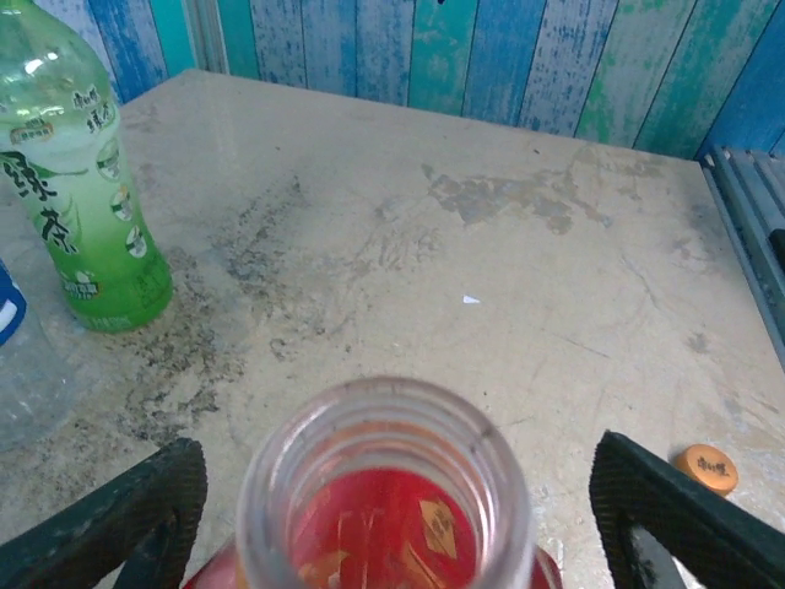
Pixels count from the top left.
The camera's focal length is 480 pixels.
distance camera to the orange cap:
27cm
the orange cap left-right offset:
Right 18cm
